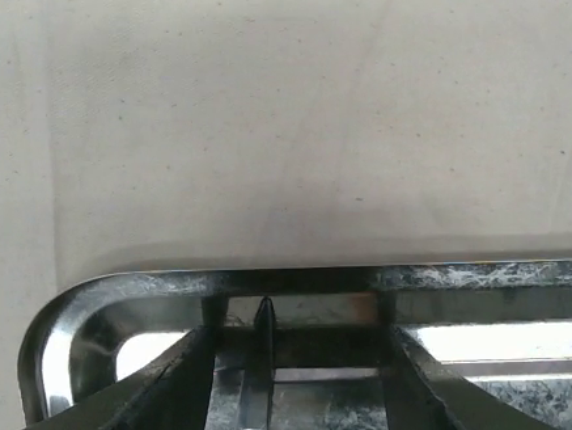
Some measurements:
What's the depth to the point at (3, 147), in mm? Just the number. 145
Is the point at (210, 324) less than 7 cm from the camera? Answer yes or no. no
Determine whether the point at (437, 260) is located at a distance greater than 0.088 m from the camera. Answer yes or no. yes
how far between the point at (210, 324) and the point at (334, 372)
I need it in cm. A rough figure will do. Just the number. 4
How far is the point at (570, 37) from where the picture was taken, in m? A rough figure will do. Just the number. 0.13
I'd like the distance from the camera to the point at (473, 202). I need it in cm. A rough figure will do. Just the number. 14
